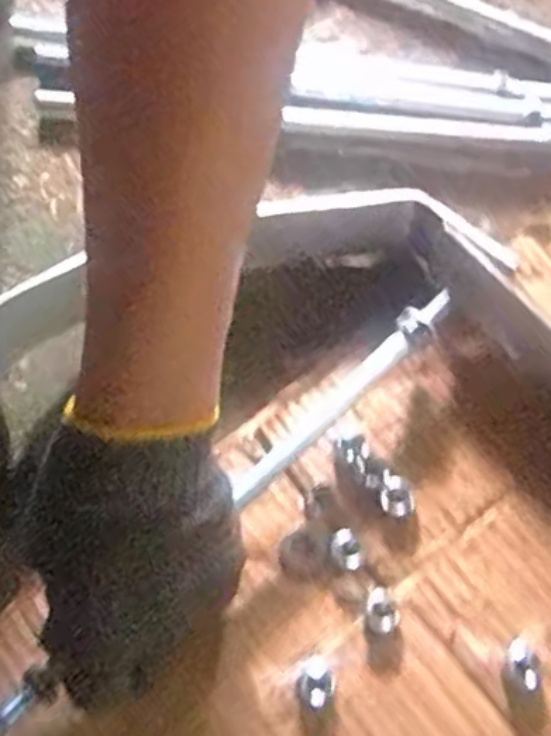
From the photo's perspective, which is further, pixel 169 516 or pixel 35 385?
pixel 35 385

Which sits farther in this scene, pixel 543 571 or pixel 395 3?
pixel 395 3

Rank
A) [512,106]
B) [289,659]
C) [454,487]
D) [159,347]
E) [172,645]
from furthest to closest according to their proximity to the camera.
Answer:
[512,106], [454,487], [289,659], [172,645], [159,347]

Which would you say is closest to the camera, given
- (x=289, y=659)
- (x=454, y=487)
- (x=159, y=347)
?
(x=159, y=347)

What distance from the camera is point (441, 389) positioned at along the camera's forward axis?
0.481 metres

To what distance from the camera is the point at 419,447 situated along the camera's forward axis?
47.1 centimetres

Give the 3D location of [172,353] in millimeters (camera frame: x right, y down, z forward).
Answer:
(-43, -6, 335)

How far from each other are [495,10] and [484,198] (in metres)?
0.168

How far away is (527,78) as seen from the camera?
1.906 feet

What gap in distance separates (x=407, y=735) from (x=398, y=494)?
12.3 centimetres

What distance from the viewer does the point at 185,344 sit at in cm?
33.4

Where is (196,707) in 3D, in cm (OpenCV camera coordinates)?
(-4.1, 17.5, 40.8)

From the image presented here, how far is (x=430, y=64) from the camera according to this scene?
1.962 ft

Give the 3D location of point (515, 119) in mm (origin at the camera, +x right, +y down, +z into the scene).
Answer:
(162, -169, 566)

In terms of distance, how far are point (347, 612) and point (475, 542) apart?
0.267ft

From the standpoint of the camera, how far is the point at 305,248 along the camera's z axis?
0.515 metres

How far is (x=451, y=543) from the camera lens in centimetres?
44.4

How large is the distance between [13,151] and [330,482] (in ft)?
1.054

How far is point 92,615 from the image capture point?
380 millimetres

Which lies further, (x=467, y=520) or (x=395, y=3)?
(x=395, y=3)

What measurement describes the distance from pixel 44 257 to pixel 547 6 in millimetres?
412

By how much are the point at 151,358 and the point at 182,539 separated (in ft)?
0.348

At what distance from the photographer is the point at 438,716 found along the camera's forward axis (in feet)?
1.344
